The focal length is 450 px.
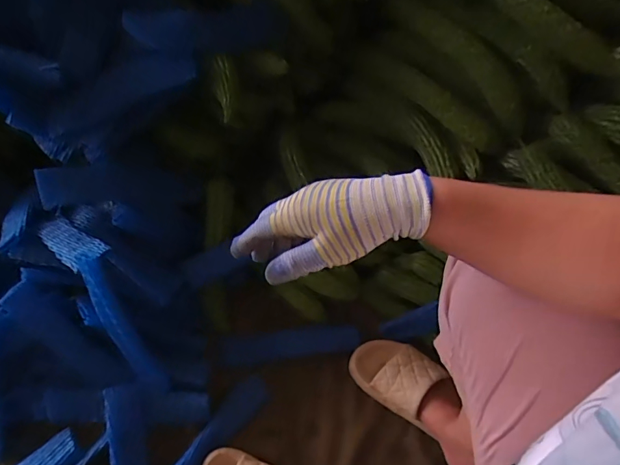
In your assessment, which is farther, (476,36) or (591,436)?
(476,36)

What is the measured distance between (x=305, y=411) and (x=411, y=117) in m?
0.50

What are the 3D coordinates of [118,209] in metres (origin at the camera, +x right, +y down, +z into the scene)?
(-0.288, -0.033, 0.662)

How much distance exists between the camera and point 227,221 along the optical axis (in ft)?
2.45

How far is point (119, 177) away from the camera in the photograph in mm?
660

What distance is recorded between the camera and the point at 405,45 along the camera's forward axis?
71.8 cm

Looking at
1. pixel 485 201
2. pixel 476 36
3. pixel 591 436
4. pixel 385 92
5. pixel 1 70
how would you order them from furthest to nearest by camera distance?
pixel 385 92
pixel 476 36
pixel 1 70
pixel 485 201
pixel 591 436

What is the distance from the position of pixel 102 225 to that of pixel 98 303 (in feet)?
0.44

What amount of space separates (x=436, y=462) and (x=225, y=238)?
0.48m

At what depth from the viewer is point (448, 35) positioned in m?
0.69

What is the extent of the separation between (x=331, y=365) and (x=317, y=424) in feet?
0.32

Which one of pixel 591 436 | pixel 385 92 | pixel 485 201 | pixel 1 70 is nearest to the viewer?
pixel 591 436

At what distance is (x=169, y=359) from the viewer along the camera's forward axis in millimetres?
642

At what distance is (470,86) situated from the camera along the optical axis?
0.69 meters

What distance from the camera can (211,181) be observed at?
72.8 centimetres

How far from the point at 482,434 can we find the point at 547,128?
464 millimetres

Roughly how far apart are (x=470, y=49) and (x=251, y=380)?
58.6 centimetres

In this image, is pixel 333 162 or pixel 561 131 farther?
pixel 333 162

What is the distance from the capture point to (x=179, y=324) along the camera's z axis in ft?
2.21

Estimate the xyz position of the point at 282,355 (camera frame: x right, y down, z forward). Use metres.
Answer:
(-0.047, 0.204, 0.722)

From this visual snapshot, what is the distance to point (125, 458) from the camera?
593 mm

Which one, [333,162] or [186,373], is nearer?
[186,373]

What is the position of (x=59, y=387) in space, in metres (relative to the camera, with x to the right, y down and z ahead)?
(-0.375, 0.232, 0.631)
